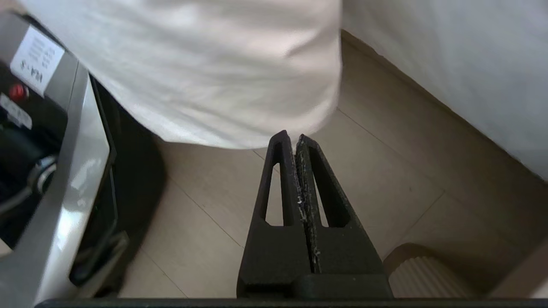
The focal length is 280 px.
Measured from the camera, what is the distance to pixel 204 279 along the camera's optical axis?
28.12 inches

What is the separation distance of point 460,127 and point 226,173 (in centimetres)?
53.6

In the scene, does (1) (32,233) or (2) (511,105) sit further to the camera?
(1) (32,233)

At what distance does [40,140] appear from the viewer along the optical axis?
0.520 metres

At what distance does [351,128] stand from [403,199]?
0.638 feet

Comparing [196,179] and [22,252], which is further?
[196,179]

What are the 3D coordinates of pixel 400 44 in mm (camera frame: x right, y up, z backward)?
(114, 102, -247)

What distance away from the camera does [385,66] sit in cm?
60.6

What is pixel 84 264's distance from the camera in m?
0.501

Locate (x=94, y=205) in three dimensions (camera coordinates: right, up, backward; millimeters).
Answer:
(-327, -90, -495)

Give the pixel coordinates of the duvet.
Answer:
(214, 77)

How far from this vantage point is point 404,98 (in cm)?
59.8

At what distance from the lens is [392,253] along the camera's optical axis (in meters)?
0.610

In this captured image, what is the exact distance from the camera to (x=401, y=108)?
600mm

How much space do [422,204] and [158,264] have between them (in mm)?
683

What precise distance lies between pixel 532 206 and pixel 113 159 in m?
0.808

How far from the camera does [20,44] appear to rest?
0.513 meters
